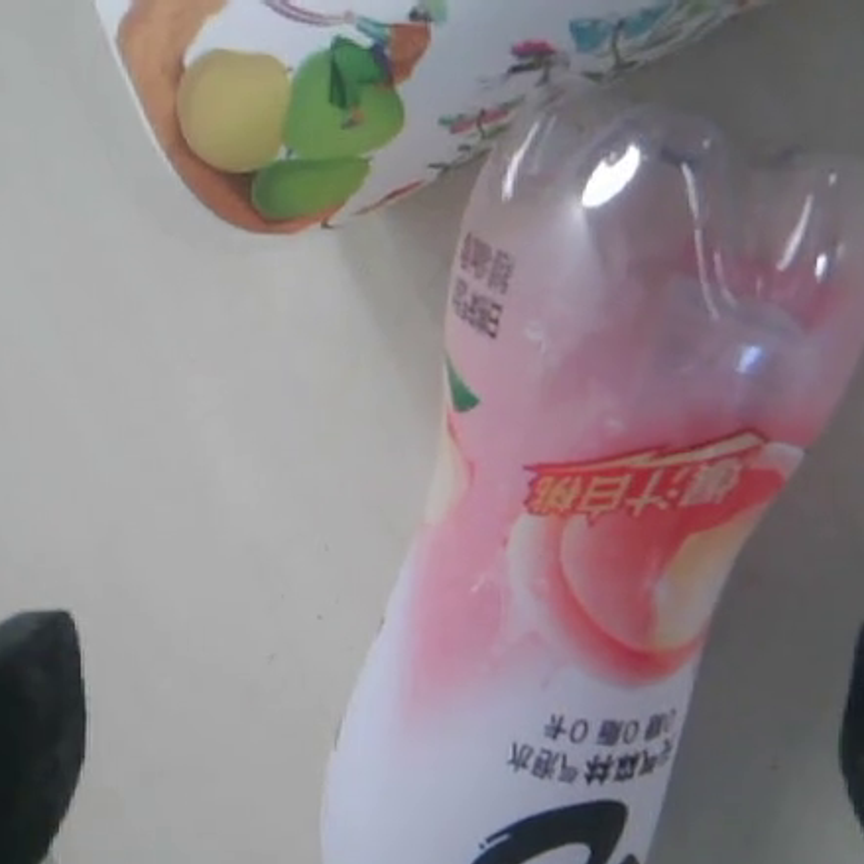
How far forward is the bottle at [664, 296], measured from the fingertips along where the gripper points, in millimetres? The gripper's remaining advance to be level with the bottle at [664, 296] is 32 mm.
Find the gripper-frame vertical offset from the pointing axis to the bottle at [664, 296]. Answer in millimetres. The gripper's vertical error to the bottle at [664, 296], expressed in its own frame, is 42 mm up.
